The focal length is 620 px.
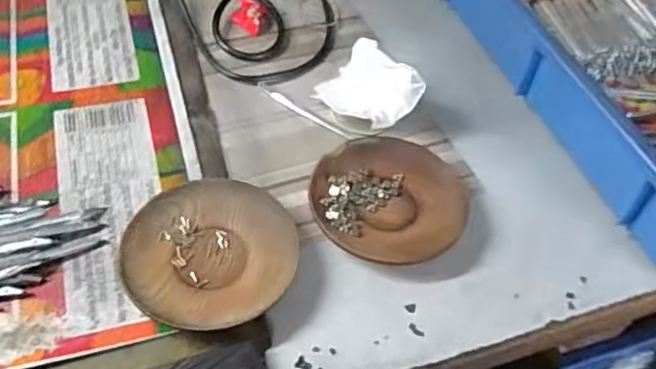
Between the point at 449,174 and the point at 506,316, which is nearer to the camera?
the point at 506,316

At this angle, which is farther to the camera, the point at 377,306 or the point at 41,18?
the point at 41,18

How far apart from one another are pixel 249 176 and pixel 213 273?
3.71 inches

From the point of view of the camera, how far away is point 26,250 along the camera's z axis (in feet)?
1.33

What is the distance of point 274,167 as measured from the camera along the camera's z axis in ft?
1.59

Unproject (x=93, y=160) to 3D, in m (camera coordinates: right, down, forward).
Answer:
(-0.178, -0.018, 0.469)

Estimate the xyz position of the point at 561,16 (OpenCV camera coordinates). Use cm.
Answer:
(22.2, -15.9, 58.6)

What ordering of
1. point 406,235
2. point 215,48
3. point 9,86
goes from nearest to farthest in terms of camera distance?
point 406,235
point 9,86
point 215,48

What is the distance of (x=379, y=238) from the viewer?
444 millimetres

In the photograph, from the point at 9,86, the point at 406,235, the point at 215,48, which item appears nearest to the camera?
the point at 406,235

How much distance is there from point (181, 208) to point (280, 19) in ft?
0.81

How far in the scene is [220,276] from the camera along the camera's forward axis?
1.342 ft

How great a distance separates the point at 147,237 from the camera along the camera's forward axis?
416 millimetres

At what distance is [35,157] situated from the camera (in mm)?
468

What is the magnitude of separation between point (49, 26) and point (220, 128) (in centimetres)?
20.0

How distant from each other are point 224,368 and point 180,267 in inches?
3.05

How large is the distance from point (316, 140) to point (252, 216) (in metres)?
0.10

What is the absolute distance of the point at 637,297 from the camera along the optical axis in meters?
0.44

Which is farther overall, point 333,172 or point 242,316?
point 333,172

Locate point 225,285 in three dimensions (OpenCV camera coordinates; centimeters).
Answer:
(-6.7, 6.7, 40.5)

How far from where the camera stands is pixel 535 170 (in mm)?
499

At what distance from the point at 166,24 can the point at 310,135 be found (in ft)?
0.62

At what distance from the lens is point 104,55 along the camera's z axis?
21.54 inches
